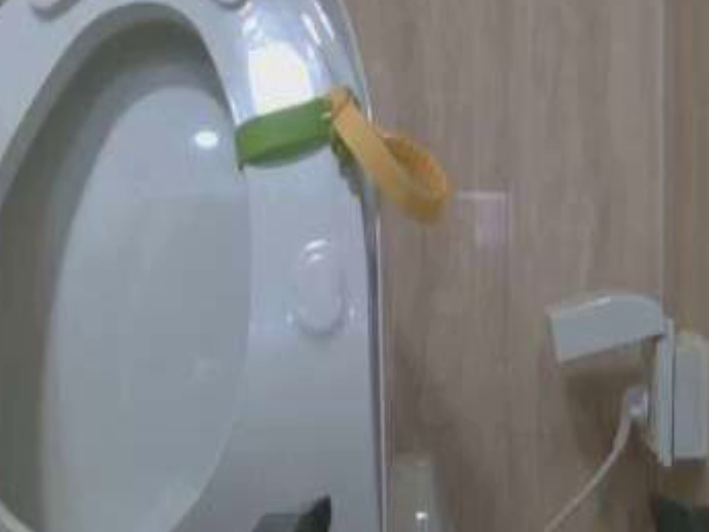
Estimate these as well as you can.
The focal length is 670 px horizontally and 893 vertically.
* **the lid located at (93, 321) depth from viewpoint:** 0.55 m
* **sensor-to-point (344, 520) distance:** 0.42 m
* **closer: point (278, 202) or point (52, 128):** point (278, 202)
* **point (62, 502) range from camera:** 0.52 m
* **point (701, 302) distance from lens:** 0.62 m
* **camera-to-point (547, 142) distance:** 0.79 m
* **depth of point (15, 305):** 0.54 m
